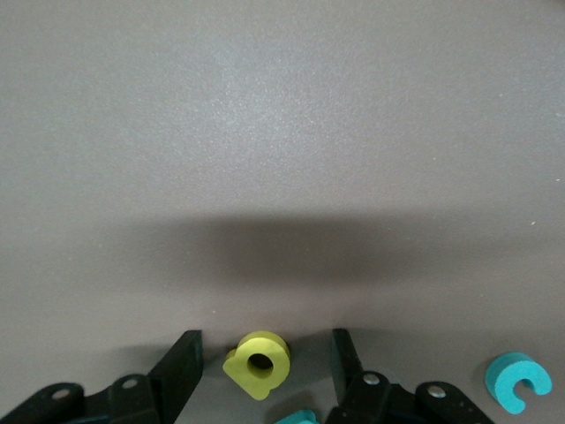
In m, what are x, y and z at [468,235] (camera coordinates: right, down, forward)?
(0.079, 0.008, 0.147)

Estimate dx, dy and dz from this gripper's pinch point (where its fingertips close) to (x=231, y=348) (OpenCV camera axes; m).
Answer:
(-0.013, -0.004, -0.014)

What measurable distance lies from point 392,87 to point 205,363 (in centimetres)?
14.2

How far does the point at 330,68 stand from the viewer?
0.453 feet

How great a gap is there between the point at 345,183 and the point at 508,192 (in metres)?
0.070

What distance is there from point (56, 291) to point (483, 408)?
0.649 ft

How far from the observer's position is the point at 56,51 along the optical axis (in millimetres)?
135

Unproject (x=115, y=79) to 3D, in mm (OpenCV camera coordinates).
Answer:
(-68, -55, 137)

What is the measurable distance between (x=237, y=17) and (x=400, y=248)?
11.6cm

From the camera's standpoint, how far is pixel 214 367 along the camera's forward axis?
0.496ft

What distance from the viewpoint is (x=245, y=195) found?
143 millimetres

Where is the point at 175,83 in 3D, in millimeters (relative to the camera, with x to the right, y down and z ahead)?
(-44, -53, 137)

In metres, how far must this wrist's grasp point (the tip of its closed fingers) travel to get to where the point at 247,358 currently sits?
0.020

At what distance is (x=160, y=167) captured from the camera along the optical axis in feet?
0.462

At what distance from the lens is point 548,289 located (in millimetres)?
151

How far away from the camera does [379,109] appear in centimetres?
14.0

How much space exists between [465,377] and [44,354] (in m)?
0.188

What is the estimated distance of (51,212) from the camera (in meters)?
0.142

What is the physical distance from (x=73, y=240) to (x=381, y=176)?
0.132m

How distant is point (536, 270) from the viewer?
0.490 feet

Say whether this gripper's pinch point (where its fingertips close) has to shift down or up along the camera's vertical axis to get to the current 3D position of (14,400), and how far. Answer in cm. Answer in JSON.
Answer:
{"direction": "down", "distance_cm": 1.9}

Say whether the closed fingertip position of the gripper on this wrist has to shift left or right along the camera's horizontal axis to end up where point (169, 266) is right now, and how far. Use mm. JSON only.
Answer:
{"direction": "left", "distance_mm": 39}
